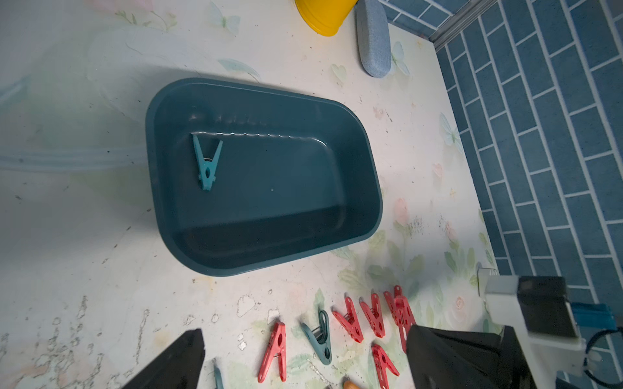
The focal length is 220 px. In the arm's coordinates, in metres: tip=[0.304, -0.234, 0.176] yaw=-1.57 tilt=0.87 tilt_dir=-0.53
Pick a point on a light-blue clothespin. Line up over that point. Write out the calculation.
Light-blue clothespin: pixel (206, 164)
Spot straight below the gripper: (226, 291)
Gap right in the image ≈ -0.034 m
Gap up in the image ≈ 0.125 m
Image right, in the arm's axes = (cos(yaw), sin(yaw)) = (cos(-1.57), sin(-1.57)) = (0.001, -1.000)
Image up, in the arm's axes = (-sin(yaw), cos(yaw)) = (1.000, 0.001)
Move = gap right · image right + gap up · image up = -0.034 · (0.001, -1.000) + 0.125 · (1.000, 0.001) = (0.125, 0.034) m
New position = tip + move = (0.304, -0.234) + (0.125, 0.034) = (0.429, -0.200) m
Length of the move = √(0.125² + 0.034²) = 0.130 m
Already lined up (within 0.02 m)? 0.130 ≥ 0.02, so no
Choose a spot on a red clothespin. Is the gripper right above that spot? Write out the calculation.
Red clothespin: pixel (275, 350)
Spot straight below the gripper: (226, 291)
Gap right in the image ≈ 0.053 m
Gap up in the image ≈ -0.058 m
Image right, in the arm's axes = (cos(yaw), sin(yaw)) = (cos(-1.57), sin(-1.57)) = (0.001, -1.000)
Image up, in the arm's axes = (-sin(yaw), cos(yaw)) = (1.000, 0.001)
Move = gap right · image right + gap up · image up = 0.053 · (0.001, -1.000) + (-0.058) · (1.000, 0.001) = (-0.058, -0.053) m
New position = tip + move = (0.304, -0.234) + (-0.058, -0.053) = (0.246, -0.287) m
Length of the move = √((-0.058)² + (-0.053)²) = 0.079 m
Lined up (within 0.02 m)? 0.079 ≥ 0.02, so no
